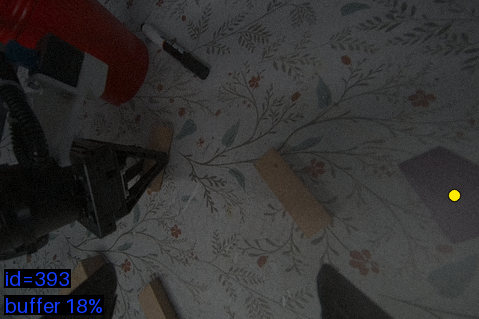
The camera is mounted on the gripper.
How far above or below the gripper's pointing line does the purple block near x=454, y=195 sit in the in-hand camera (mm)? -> Looks like 15mm up.
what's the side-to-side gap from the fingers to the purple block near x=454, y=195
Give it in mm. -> Around 143mm to the right.
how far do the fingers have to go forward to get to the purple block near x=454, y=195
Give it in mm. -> 36mm along the approach axis.
